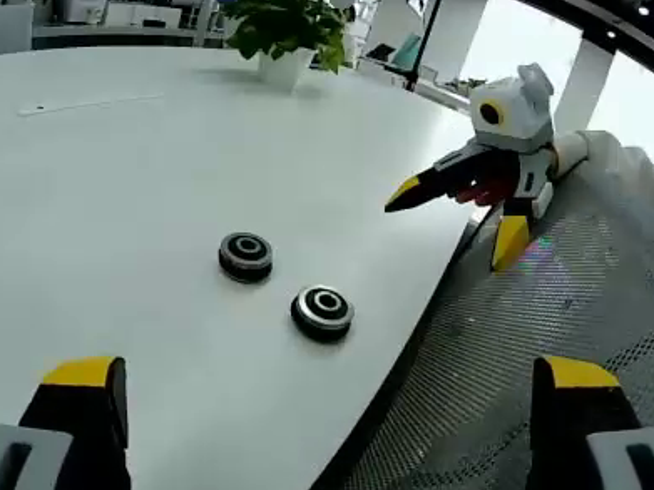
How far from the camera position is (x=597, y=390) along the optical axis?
0.075m

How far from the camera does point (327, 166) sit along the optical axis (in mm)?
538

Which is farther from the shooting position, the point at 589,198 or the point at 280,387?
the point at 589,198

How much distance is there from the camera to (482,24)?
432.5 centimetres

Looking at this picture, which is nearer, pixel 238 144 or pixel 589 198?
pixel 589 198

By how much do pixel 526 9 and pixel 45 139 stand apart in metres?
6.045

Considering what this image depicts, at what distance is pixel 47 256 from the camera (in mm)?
227

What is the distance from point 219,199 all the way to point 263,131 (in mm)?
285

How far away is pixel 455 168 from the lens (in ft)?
1.104

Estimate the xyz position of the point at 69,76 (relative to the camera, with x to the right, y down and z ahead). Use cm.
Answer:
(-69.1, -41.4, 67.1)

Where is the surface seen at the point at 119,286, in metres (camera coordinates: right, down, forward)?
(-0.155, 0.035, 0.233)

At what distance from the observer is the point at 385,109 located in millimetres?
1153

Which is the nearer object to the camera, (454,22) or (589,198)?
(589,198)

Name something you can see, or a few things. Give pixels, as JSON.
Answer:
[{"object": "white sleeve", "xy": [653, 171]}]

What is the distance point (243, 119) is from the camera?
0.648m

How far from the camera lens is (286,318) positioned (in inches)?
10.21

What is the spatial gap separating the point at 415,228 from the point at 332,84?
3.823ft

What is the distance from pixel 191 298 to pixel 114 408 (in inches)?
6.70
